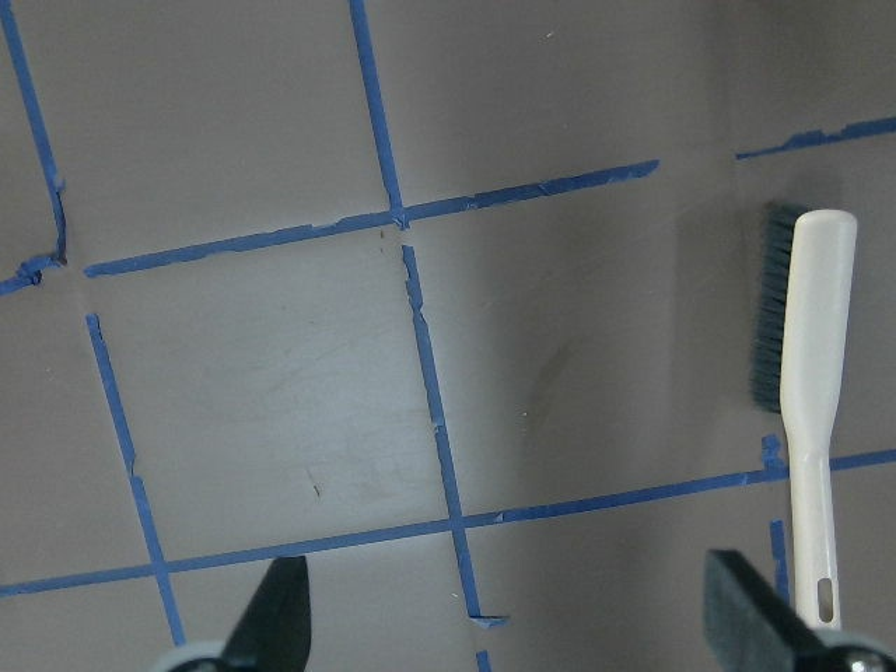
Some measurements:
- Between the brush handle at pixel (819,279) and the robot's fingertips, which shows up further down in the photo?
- In the photo, the robot's fingertips appear further down.
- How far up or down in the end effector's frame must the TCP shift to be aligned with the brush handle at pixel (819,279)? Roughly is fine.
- The up/down move of the end effector in its own frame that lines it up with the brush handle at pixel (819,279) is 7 cm up.
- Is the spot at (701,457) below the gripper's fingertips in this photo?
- No.
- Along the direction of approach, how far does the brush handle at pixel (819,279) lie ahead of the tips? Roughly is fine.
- Ignoring sideways offset, the brush handle at pixel (819,279) is ahead of the fingertips along the tool axis by 26 cm.
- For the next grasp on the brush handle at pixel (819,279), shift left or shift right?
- The brush handle at pixel (819,279) lies to the gripper's right.
